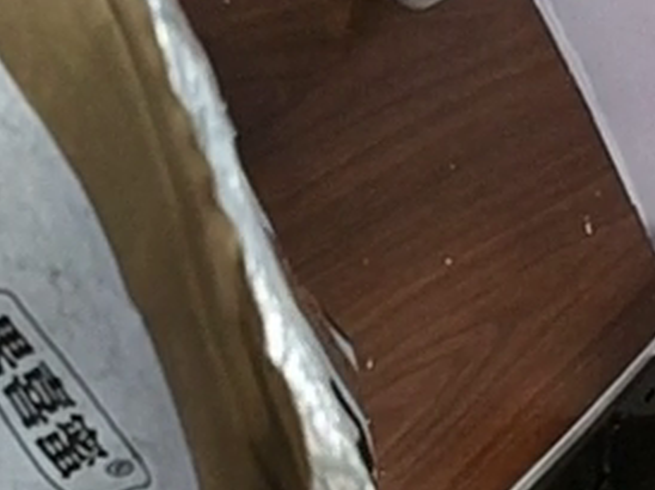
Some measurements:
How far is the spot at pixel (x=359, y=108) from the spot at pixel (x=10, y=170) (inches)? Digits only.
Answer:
15.3
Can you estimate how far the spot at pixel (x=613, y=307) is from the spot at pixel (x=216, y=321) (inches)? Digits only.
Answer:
21.0
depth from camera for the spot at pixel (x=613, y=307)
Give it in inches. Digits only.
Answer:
22.6
